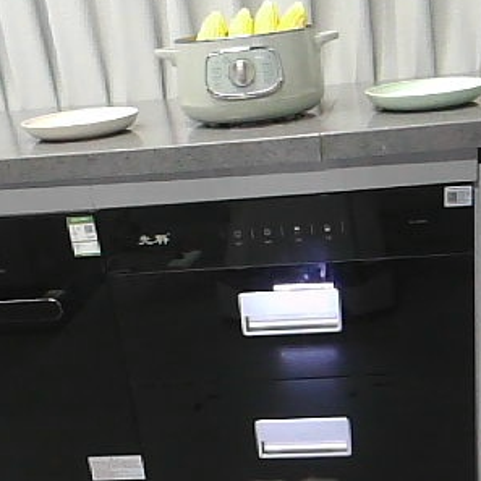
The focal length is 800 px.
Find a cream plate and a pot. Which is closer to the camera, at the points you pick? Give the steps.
Cream plate: at (59, 122), depth ≈ 142.3 cm
Pot: at (253, 76), depth ≈ 122.7 cm
Compare the depths: 122.7 < 142.3
Closer: pot
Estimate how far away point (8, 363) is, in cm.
137.8
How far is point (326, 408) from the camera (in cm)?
135.9
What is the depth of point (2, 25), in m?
1.758
